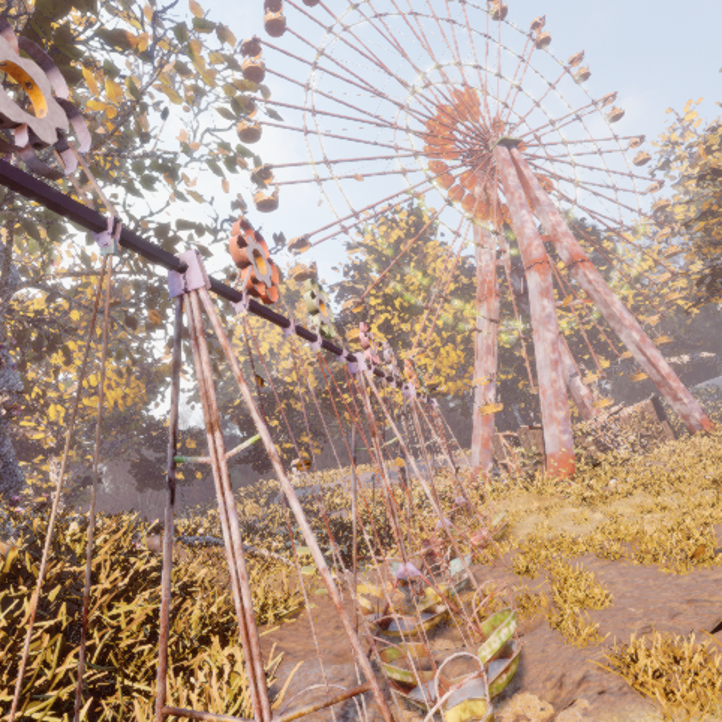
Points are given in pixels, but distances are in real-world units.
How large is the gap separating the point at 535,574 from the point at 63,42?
57.9 ft

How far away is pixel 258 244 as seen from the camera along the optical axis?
22.5 ft

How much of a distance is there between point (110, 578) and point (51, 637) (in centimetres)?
148

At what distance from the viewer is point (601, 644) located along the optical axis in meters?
8.14

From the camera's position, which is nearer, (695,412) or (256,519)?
(695,412)

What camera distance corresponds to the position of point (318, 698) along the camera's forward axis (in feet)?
28.6

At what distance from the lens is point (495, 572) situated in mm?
14361

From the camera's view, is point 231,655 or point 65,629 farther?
point 231,655

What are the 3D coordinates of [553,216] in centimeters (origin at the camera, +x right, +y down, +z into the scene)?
(1532, -1151, 3891)

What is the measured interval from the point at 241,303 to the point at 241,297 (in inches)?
2.9

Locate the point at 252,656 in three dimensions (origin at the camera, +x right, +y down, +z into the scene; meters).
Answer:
(-0.94, 2.56, 4.06)

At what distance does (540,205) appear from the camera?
1553 inches

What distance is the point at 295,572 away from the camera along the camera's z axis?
15504 mm

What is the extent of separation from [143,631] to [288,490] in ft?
25.2

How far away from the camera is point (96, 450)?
11.4 ft

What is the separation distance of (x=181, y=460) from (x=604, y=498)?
65.2 feet

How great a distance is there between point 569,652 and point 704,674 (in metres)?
2.55

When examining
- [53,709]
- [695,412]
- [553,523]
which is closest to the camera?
[53,709]

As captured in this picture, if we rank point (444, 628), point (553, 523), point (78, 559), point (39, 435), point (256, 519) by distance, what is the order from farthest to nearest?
point (256, 519) > point (39, 435) > point (553, 523) > point (444, 628) > point (78, 559)

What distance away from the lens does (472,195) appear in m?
41.8

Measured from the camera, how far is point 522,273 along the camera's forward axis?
43.1 metres

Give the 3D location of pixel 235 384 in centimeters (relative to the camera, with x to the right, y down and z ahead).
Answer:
(-1966, 369, 7457)

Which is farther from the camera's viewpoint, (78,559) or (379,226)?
(379,226)
